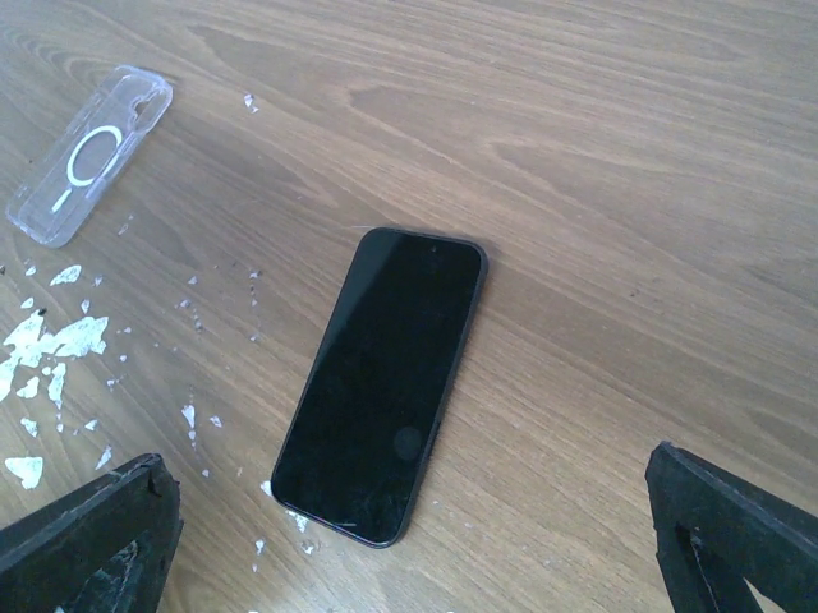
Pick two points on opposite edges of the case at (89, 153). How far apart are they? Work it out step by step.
True size: about 15.7 cm
Edge pixels: (29, 234), (151, 73)
Size in pixels = sqrt((151 - 29)^2 + (234 - 73)^2) = 202 px
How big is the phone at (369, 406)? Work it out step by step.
True size: about 14.5 cm
Edge pixels: (331, 526), (424, 236)
Size in pixels = sqrt((424 - 331)^2 + (526 - 236)^2) = 305 px
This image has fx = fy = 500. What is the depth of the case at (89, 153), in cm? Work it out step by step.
Distance = focal length * true size / size in pixels = 500 * 15.7 / 202 = 38.9 cm
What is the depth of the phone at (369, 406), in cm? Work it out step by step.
Distance = focal length * true size / size in pixels = 500 * 14.5 / 305 = 23.8 cm
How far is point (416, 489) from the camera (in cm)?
21.7
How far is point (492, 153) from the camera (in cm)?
27.2
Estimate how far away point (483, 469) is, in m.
0.216
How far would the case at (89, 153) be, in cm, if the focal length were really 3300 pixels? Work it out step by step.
Distance = focal length * true size / size in pixels = 3300 * 15.7 / 202 = 256.5 cm
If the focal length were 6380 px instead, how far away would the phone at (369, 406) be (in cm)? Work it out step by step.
Distance = focal length * true size / size in pixels = 6380 * 14.5 / 305 = 303.3 cm
